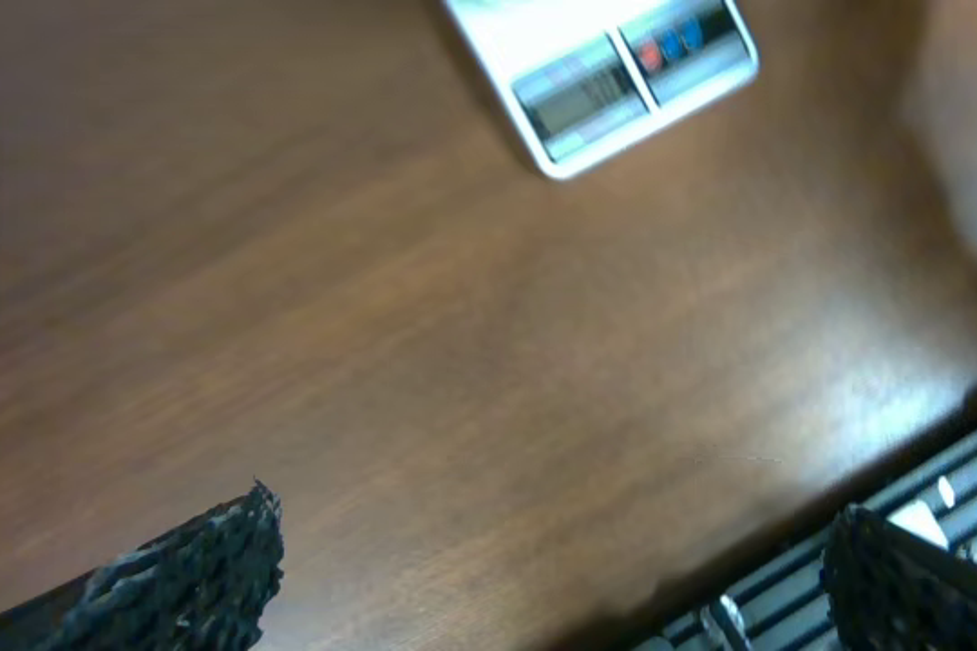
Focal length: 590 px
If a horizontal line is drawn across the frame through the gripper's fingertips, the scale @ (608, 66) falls above it.
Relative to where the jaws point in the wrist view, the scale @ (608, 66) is 58 mm up.
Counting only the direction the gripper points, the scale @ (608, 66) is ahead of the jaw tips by 310 mm.
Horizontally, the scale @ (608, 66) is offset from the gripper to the right.
